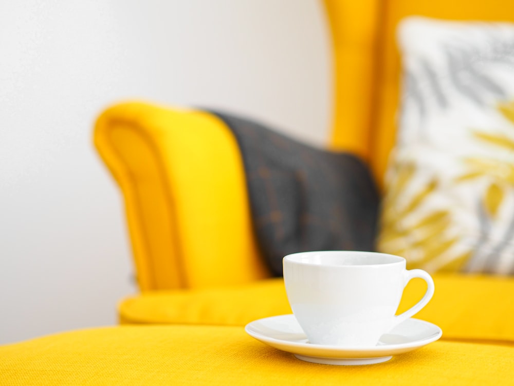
[request] How far off is the white ceramic cup near (348, 295) from whoever took this picture?
[reply] 74.3 cm.
[request] How far off is the cup rim near (297, 256) from whoever took this picture?
[reply] 79.0 cm.
[request] How far off is the saucer rim near (340, 349) from whoever took this picture?
[reply] 71.2 cm.
[request] How far off is the spot at (185, 317) from whoever took this picture?
[reply] 106.7 cm.
[request] How far off is the spot at (351, 300) from whoever took this picture?
[reply] 74.4 cm.
